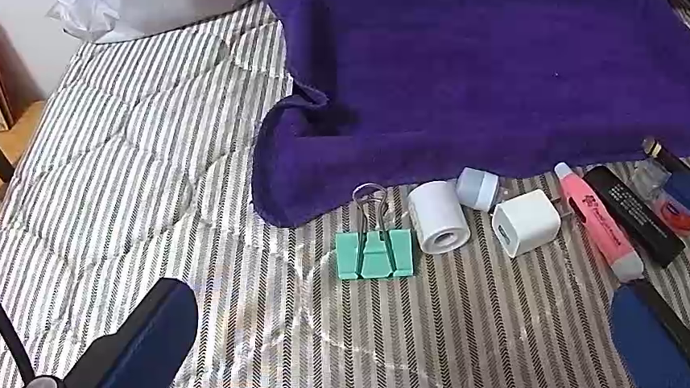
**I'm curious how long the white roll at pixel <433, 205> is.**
1.6in

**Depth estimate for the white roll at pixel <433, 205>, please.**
10.6in

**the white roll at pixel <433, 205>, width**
1.1in

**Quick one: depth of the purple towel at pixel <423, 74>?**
14.7in

